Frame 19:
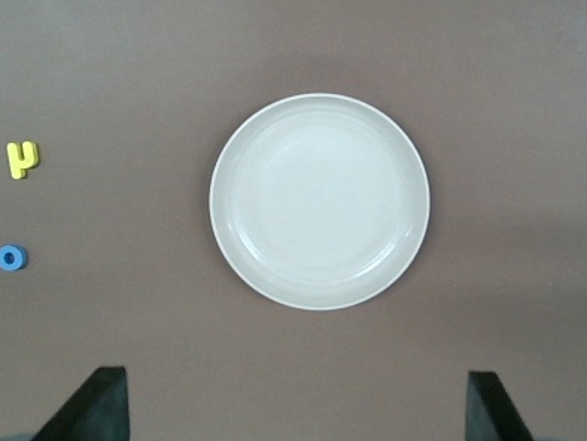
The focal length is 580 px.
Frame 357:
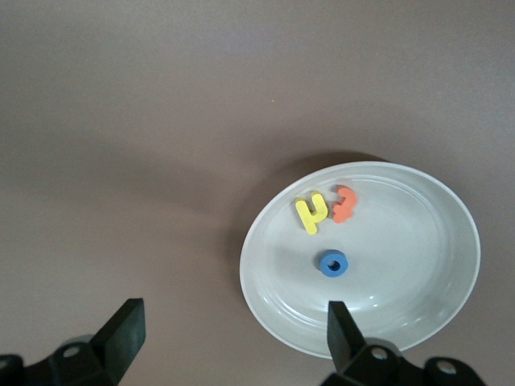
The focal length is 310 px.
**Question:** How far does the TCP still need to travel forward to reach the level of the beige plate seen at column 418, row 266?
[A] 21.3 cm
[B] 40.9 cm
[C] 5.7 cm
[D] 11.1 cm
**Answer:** [D] 11.1 cm

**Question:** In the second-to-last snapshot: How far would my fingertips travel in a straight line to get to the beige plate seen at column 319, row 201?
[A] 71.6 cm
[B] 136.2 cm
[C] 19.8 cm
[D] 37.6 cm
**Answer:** [D] 37.6 cm

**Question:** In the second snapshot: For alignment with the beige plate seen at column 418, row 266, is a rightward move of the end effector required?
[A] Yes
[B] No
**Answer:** [A] Yes

